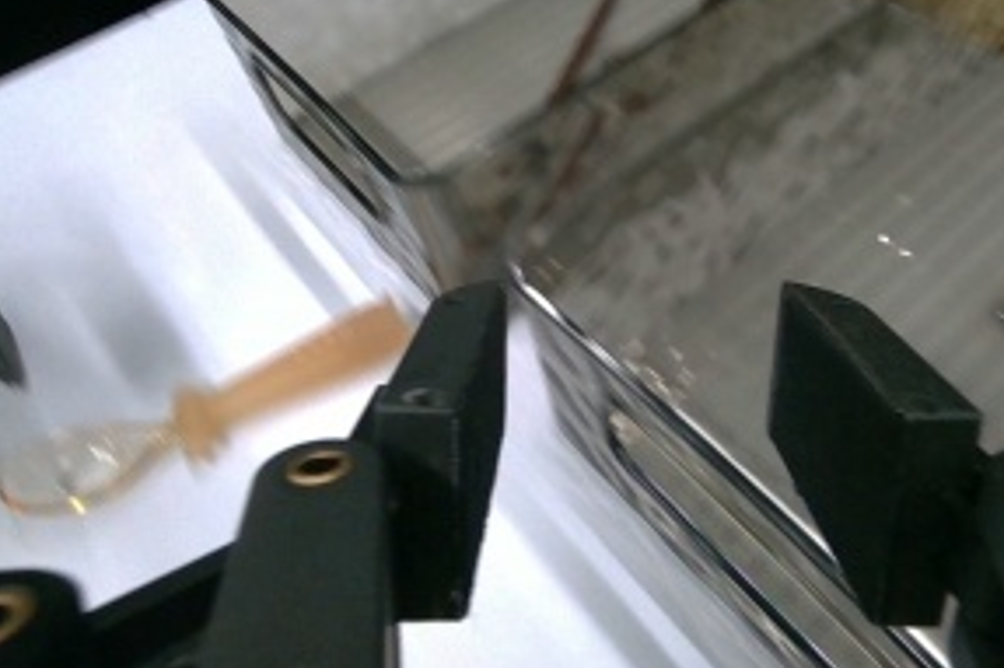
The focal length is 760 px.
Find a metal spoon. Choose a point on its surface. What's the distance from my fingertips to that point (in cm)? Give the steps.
Where the fingertips would meet: pixel (626, 328), depth ≈ 11.2 cm
Metal spoon: pixel (78, 466), depth ≈ 24.4 cm
Ahead = object depth - fingertip depth = 24.4 - 11.2 = 13.2 cm
Right of the fingertips ≈ -16.6 cm
Down from the fingertips ≈ 5.3 cm
Total distance = √(ahead² + right² + down²) = √(13.2² + (-16.6)² + 5.3²) = 21.9 cm
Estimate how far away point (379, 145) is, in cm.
31.9
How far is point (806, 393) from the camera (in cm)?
9.1
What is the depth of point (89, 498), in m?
0.238
